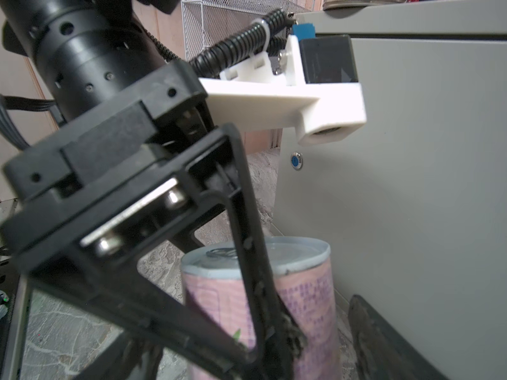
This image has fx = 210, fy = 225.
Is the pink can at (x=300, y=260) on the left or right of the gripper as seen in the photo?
right
